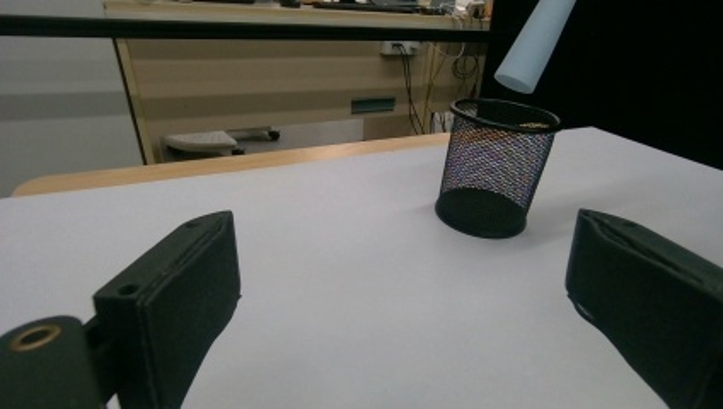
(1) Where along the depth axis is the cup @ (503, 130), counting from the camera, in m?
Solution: 0.268 m.
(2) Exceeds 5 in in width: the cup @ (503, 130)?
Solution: No.
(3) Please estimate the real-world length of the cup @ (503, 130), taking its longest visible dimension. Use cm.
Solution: 12.6 cm end to end.
